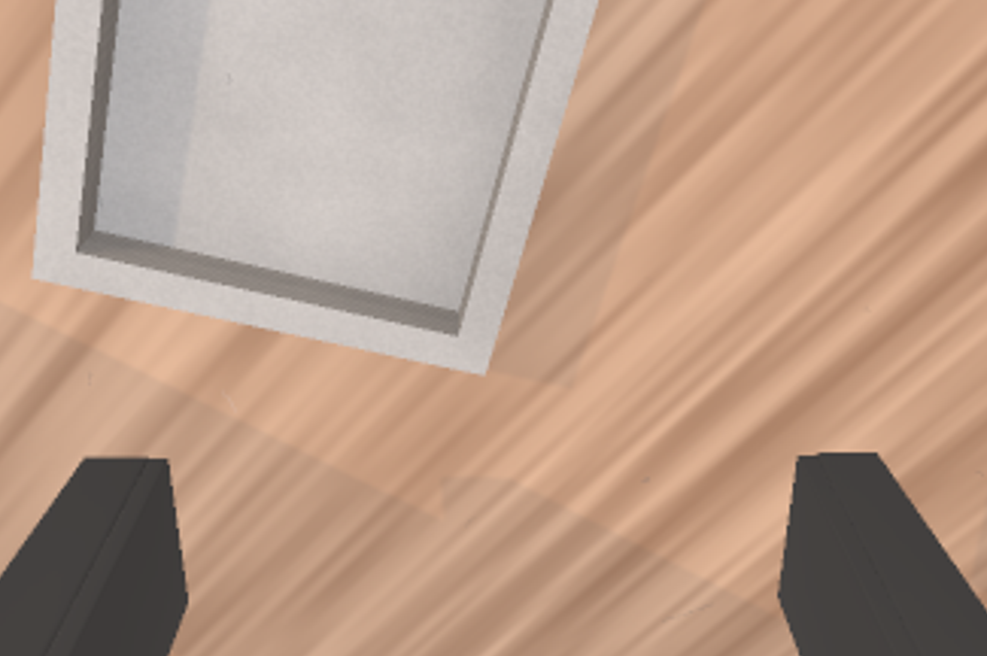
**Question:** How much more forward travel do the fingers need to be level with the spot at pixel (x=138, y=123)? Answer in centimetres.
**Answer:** I'd say 3.0 centimeters.

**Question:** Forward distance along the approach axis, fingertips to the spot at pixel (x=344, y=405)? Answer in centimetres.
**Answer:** Around 3.5 centimeters to go.

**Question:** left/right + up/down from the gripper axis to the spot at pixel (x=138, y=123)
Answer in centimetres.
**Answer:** Needs 4.8 centimeters left and 4.7 centimeters up to point at the spot at pixel (x=138, y=123).

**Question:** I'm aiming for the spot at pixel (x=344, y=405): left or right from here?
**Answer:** Left.

